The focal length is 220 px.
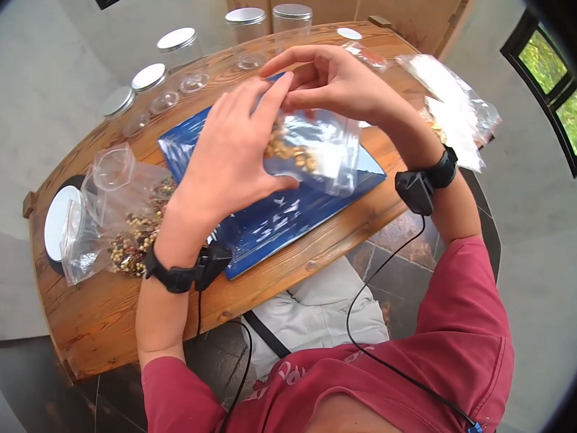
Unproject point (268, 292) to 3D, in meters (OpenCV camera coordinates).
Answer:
(-0.029, 0.118, 0.331)

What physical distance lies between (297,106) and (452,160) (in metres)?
0.19

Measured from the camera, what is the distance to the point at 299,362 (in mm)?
306

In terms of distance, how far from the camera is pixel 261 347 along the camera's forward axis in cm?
39.3

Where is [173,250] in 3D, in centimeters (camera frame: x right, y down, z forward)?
(-11.3, 3.3, 19.7)

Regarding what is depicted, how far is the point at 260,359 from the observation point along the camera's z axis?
391 mm

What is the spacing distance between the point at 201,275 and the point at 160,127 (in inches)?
14.56

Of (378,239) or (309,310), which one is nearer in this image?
(309,310)

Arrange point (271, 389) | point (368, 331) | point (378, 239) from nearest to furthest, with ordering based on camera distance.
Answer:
1. point (271, 389)
2. point (368, 331)
3. point (378, 239)

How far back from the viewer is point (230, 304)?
1.050ft

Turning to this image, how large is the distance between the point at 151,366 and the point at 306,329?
31.0cm

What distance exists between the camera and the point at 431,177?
0.744 feet

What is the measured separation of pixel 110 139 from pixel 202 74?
28.3 cm

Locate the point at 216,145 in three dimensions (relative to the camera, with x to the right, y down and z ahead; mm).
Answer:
(-66, -67, 192)

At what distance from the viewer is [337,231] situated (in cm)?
35.4

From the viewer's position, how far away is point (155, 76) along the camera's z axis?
32.8 centimetres

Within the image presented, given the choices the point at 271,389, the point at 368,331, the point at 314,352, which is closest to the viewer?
the point at 271,389

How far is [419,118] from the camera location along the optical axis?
7.37 inches

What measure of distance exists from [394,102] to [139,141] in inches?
19.66

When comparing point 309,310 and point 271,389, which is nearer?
point 271,389

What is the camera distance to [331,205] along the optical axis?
1.164 ft

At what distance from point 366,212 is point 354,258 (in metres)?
0.78
